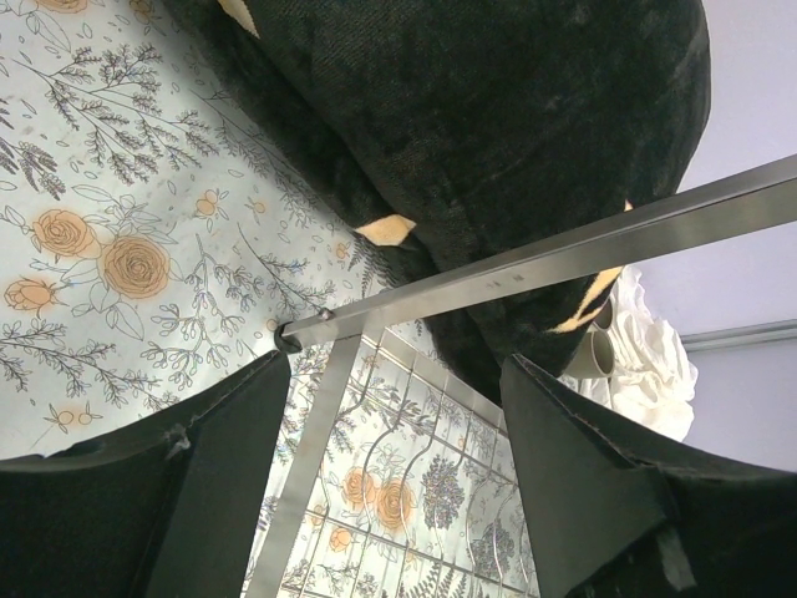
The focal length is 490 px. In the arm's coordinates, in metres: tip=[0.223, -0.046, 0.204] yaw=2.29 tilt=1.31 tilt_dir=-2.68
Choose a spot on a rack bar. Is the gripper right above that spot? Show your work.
Rack bar: pixel (754, 199)
Where the gripper would land: (164, 415)
Gap right in the picture ≈ 0.061 m
Gap up in the picture ≈ 0.046 m
Picture right, in the arm's axes = (cos(yaw), sin(yaw)) = (cos(2.29), sin(2.29)) = (-0.659, 0.752)
Picture up, in the arm's axes = (-sin(yaw), cos(yaw)) = (-0.752, -0.659)
Move = gap right × picture right + gap up × picture up = 0.061 × (-0.659, 0.752) + 0.046 × (-0.752, -0.659) = (-0.075, 0.016) m
Target = tip + move = (0.223, -0.046) + (-0.075, 0.016) = (0.148, -0.030) m
Distance to move = √((-0.075)² + 0.016²) = 0.077 m
Lined up (within 0.02 m)? 0.077 ≥ 0.02, so no
